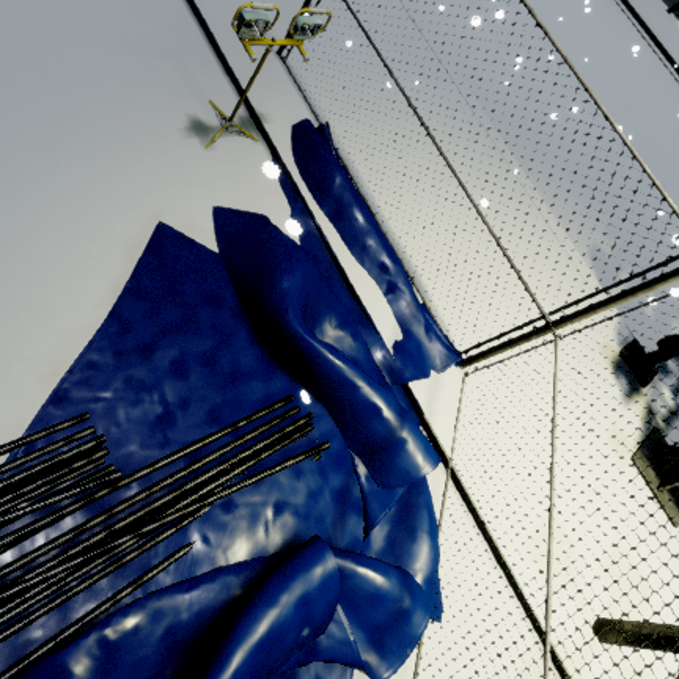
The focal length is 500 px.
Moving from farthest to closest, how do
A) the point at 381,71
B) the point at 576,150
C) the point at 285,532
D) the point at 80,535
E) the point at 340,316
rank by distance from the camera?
the point at 576,150, the point at 381,71, the point at 340,316, the point at 285,532, the point at 80,535

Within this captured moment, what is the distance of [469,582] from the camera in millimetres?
5869

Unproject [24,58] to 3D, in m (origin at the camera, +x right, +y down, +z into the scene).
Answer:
(-3.48, -3.09, 4.98)

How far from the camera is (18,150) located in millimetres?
4637

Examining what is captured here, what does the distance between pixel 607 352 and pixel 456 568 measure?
4.89m

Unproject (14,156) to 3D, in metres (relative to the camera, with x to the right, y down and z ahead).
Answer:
(-3.24, -1.82, 4.60)

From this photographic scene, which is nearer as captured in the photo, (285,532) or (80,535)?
(80,535)

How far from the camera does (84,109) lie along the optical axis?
5176 millimetres

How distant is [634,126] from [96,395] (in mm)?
16403

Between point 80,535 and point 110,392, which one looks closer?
point 80,535

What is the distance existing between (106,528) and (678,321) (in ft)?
38.4

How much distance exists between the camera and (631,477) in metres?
7.86

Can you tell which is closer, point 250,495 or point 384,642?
point 250,495

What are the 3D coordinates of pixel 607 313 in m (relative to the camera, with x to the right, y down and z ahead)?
(4.68, -0.52, 9.25)

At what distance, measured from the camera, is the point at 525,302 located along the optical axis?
26.5 ft

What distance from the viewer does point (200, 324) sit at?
16.6ft

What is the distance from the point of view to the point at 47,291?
4.39 meters

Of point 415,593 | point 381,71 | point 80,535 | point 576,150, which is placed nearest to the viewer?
point 80,535

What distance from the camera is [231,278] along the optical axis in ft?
17.8

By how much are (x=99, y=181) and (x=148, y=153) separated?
73cm

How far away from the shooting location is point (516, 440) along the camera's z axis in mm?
6822

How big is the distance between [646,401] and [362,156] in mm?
6176

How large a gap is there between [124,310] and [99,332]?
1.04 ft
